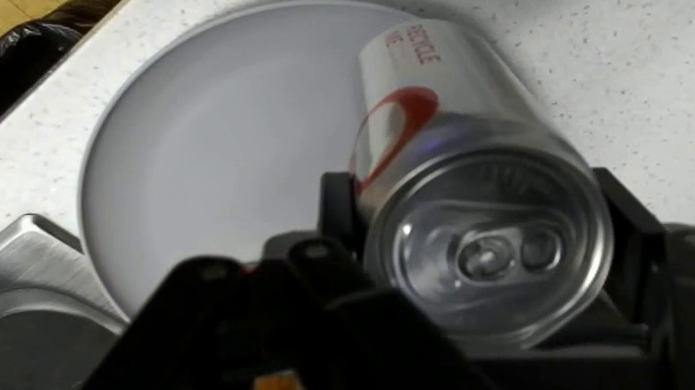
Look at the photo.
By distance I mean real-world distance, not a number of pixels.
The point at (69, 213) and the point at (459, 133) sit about 0.296m from each other.
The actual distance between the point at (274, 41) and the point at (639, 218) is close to 0.224m.
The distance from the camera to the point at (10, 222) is 0.374m.
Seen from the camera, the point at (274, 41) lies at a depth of 0.324m.
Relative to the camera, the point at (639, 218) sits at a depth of 0.141m.
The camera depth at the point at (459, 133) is 0.144m.
